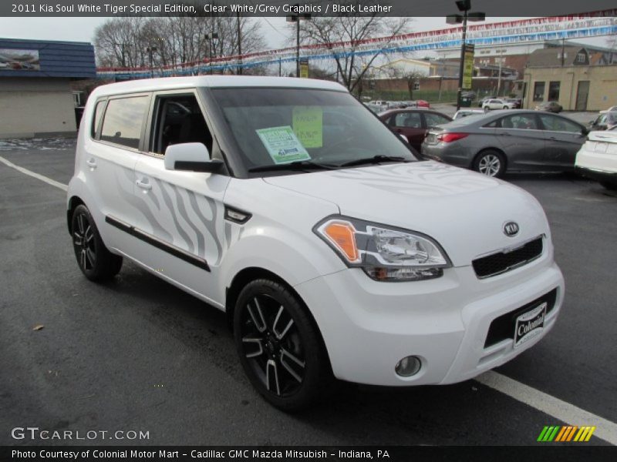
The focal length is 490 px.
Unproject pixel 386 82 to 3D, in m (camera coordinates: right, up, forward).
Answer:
(12.22, 23.53, 78.00)

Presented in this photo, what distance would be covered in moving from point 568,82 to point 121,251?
6900 centimetres

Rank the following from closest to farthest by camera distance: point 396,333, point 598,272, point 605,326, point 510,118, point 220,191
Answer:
point 396,333
point 220,191
point 605,326
point 598,272
point 510,118

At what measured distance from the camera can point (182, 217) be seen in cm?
328

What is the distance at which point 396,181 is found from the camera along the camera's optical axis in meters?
2.89

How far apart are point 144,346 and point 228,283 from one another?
110 centimetres

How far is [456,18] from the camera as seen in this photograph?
58.7 feet

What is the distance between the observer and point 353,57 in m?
36.9

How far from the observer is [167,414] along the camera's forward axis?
2.74 metres

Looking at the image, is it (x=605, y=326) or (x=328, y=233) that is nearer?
(x=328, y=233)

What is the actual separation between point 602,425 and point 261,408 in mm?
1827

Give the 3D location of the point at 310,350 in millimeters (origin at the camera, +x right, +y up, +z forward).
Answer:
(9, -583, 2406)

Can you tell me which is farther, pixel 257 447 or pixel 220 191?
pixel 220 191

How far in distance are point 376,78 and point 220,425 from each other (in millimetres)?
56928

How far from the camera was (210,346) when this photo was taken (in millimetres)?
3500

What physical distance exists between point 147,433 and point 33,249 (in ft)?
13.8

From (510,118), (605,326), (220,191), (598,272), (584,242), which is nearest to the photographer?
(220,191)

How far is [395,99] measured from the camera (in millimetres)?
74688

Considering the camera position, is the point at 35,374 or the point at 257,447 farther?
the point at 35,374

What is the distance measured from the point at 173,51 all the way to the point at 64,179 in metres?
37.6

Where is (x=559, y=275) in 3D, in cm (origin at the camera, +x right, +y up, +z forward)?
(143, -25, 282)

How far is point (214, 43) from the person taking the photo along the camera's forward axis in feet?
129

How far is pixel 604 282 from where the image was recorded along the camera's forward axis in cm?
470
